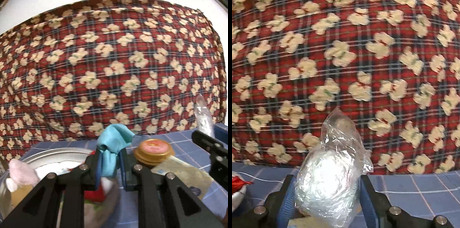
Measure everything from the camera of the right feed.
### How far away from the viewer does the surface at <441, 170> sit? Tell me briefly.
It's 44.8 centimeters away.

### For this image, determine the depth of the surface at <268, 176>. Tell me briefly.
About 38.6 centimeters from the camera.

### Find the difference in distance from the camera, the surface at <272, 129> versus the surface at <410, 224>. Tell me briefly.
About 37.1 centimeters.

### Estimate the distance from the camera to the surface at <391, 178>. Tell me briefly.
It's roughly 41.5 centimeters from the lens.

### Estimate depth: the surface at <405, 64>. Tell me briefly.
41.3 centimeters.

